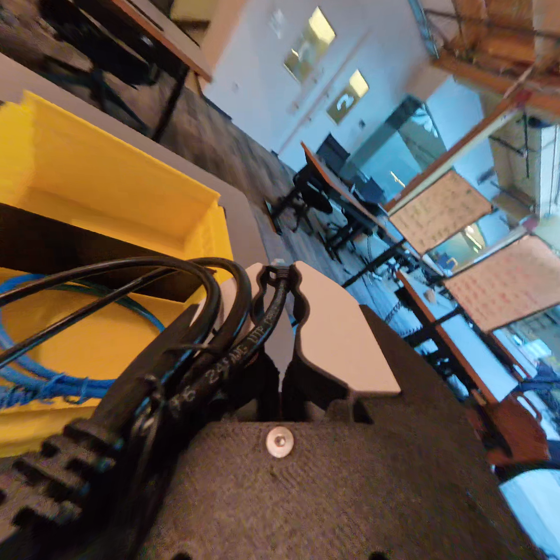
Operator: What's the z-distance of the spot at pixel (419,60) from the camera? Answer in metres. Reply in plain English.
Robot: Around 4.19 m.
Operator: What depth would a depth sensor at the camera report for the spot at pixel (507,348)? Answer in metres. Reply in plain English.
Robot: The depth is 1.88 m.
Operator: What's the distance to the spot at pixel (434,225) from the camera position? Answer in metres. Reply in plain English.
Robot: Close to 1.06 m.
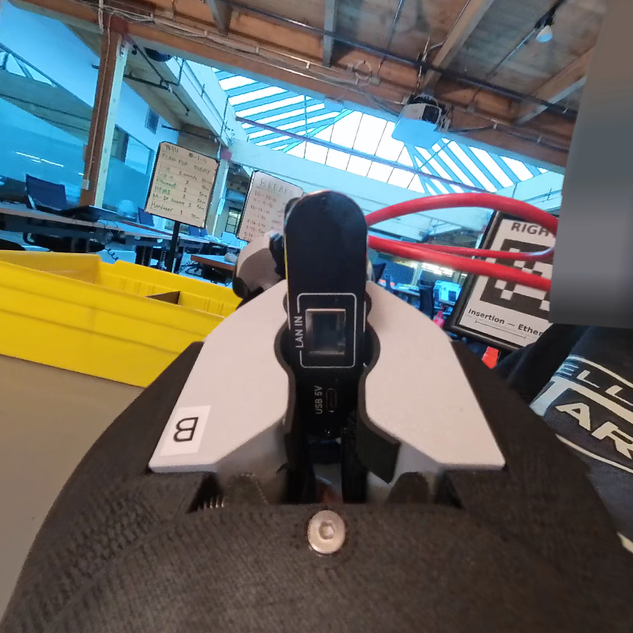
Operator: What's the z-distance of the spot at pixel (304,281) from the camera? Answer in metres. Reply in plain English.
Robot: Around 0.09 m.
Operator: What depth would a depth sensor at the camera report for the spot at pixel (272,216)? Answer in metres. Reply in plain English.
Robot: The depth is 1.54 m.
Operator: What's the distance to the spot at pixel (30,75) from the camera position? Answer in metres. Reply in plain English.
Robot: Close to 4.31 m.
